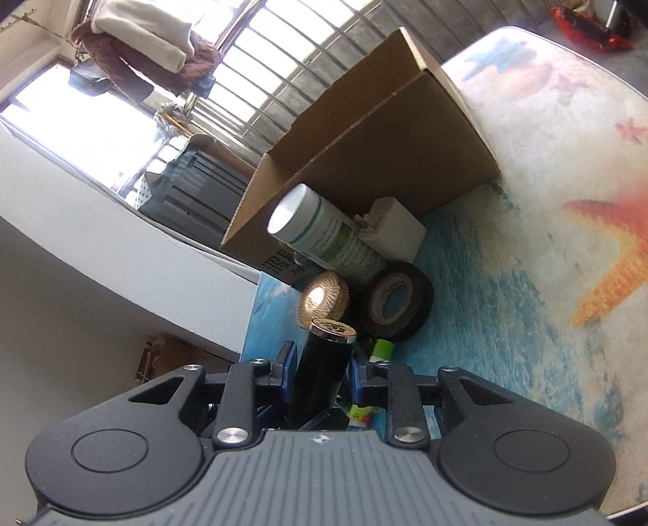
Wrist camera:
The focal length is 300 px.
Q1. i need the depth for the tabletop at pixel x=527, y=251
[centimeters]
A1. About 16.4 cm.

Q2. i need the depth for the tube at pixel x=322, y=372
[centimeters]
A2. About 10.9 cm.

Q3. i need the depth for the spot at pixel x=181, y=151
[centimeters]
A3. About 114.9 cm.

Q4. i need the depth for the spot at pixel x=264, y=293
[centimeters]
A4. About 49.3 cm.

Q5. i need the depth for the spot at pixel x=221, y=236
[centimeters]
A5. About 122.3 cm.

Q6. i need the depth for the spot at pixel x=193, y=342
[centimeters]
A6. About 106.3 cm.

